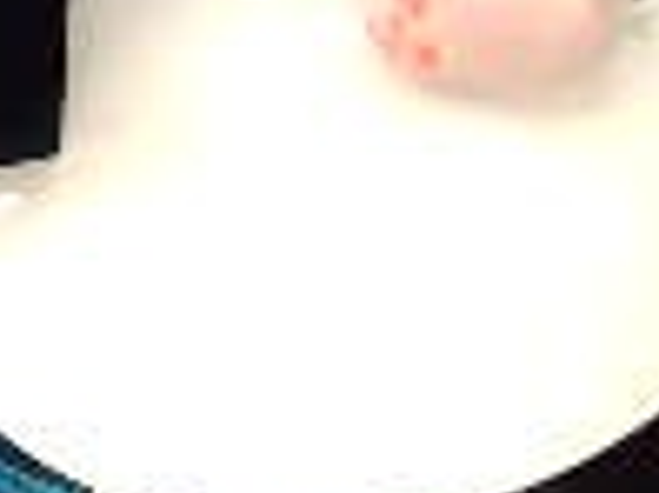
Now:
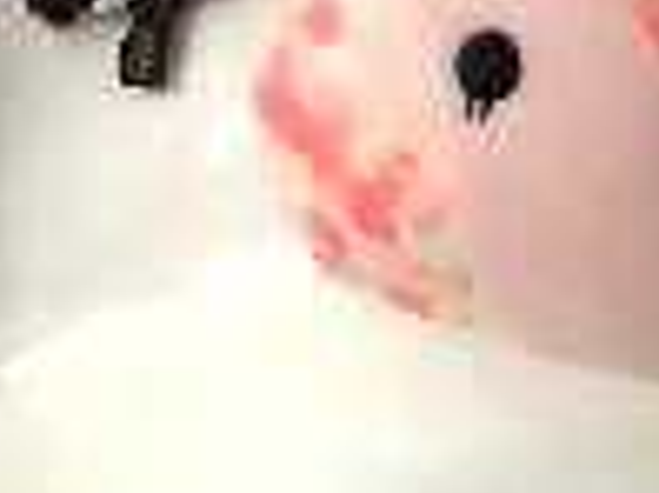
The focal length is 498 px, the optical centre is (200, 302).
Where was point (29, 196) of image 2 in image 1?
[142, 56]
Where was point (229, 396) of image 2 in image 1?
[303, 161]
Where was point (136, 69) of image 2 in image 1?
out of view
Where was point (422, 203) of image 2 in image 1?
[435, 5]
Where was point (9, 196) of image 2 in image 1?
[120, 58]
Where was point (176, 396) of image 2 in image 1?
[264, 169]
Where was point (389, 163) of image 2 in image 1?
out of view
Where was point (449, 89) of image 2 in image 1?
out of view
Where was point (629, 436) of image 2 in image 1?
[529, 154]
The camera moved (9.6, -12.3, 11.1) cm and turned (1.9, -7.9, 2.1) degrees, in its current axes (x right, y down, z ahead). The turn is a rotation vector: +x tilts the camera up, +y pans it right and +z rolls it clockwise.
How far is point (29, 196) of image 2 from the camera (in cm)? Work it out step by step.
In image 1: (142, 56)
Lens distortion: too large to triangulate
Depth by eye ≈ 27.3 cm
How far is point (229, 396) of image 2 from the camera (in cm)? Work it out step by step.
In image 1: (303, 161)
Lens distortion: small
Corrected for the turn = (303, 161) rotated by (-1.9, 7.9, -2.1) degrees = (371, 169)
Disparity in y = 169 - 396 = -227 px
Pixels from centre = 169 - 302 = -133 px
Depth = (focal length × move down - pixels from centre × move ahead) / disparity = (498 × (-12.3) - (-133) × 11.1) / (-227) = (-6125.4 - (-1476.3)) / (-227) = -4649.1 / (-227) = 20.5 cm
